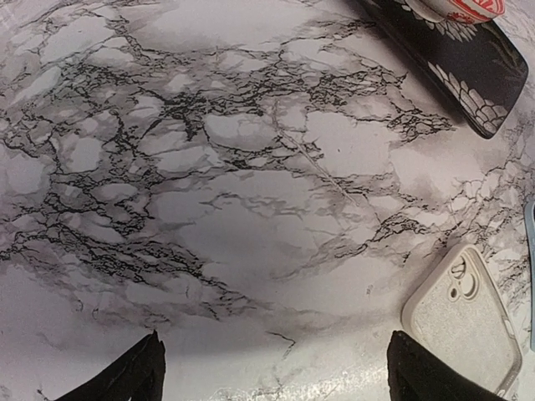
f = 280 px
**Please estimate how far the case at x=456, y=315 lies ahead of the gripper tips along its pointing axis.
Options: 0.9 inches | 1.9 inches**
1.9 inches

**The case at x=456, y=315, left of the hand or right of it?
Options: left | right**
right

